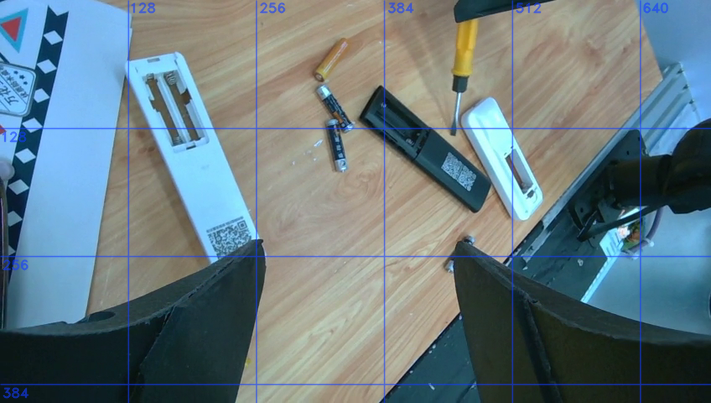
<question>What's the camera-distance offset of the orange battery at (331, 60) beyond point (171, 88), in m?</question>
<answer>0.059</answer>
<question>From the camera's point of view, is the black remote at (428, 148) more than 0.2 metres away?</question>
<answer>Yes.</answer>
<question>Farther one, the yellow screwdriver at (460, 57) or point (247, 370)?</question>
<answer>yellow screwdriver at (460, 57)</answer>
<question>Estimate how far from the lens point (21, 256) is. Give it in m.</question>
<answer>0.204</answer>
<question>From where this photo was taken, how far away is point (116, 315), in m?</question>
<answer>0.073</answer>
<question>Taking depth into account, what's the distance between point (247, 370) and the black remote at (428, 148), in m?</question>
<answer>0.234</answer>
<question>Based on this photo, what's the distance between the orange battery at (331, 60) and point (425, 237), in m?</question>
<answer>0.178</answer>
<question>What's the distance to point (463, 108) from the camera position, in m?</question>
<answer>0.373</answer>
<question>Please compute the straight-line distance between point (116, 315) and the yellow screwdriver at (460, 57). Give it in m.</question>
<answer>0.316</answer>
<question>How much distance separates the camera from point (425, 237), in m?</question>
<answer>0.343</answer>
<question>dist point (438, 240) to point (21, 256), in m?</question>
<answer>0.305</answer>
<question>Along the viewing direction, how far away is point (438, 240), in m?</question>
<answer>0.350</answer>
